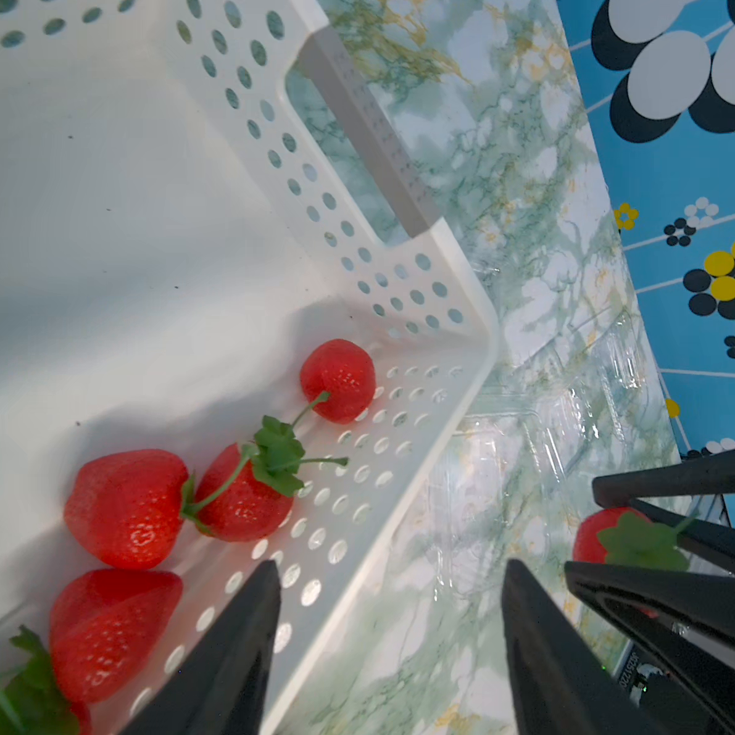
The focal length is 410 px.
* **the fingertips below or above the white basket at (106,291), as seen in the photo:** below
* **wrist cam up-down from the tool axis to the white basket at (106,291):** 0.030 meters up
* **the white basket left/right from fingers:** 0.115 meters to the left
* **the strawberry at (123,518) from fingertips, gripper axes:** 0.092 meters to the left / 0.029 meters down / 0.044 meters forward
